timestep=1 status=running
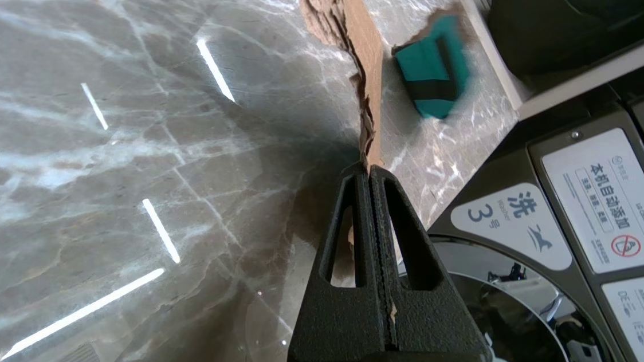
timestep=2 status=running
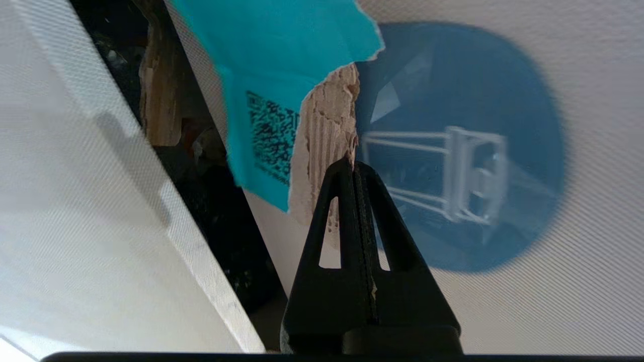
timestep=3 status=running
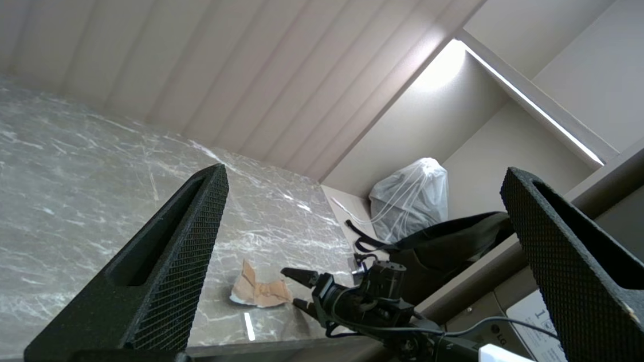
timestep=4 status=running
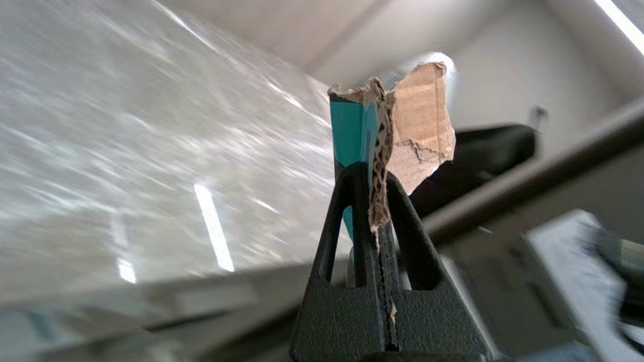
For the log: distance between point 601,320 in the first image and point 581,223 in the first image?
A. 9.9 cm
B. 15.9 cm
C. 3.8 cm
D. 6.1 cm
B
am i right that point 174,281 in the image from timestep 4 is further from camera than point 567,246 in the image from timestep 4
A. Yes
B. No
B
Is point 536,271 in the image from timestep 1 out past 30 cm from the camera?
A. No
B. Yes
B
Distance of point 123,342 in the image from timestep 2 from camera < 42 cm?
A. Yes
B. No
A
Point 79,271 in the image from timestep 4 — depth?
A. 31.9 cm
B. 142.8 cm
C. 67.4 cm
A
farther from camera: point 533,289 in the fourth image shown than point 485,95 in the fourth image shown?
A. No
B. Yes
A
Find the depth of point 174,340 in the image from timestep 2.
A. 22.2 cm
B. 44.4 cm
A
